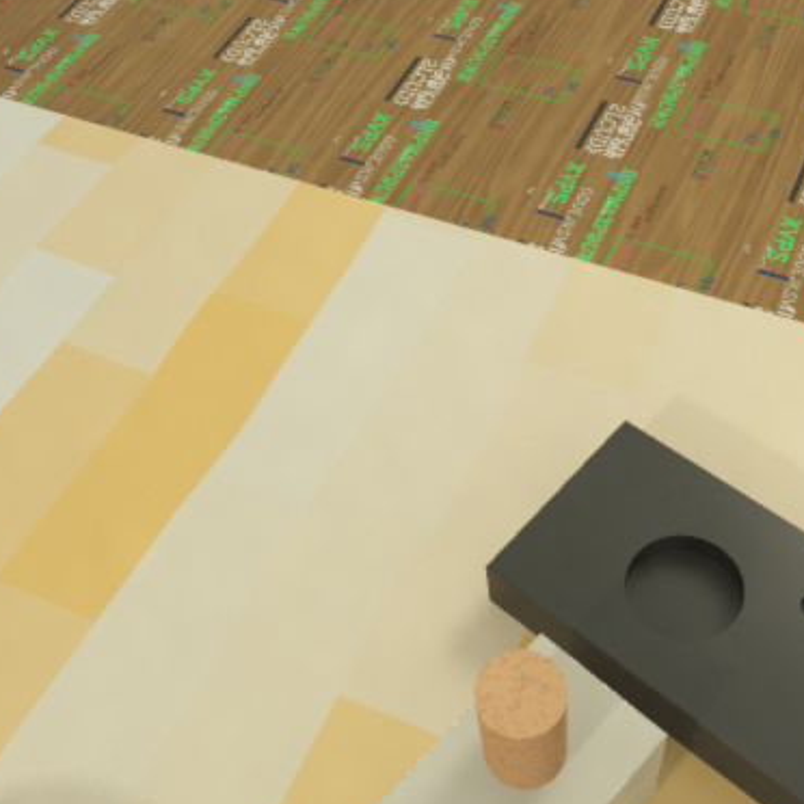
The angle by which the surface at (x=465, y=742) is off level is 0 degrees.
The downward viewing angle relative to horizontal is 52 degrees.
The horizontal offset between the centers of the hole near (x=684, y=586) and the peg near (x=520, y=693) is 6.8 cm.
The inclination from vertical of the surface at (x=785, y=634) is 90 degrees.
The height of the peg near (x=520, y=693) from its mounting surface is 3.3 cm.
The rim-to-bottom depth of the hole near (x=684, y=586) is 0.9 cm.
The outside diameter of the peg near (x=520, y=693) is 1.9 cm.
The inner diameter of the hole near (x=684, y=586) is 3.2 cm.
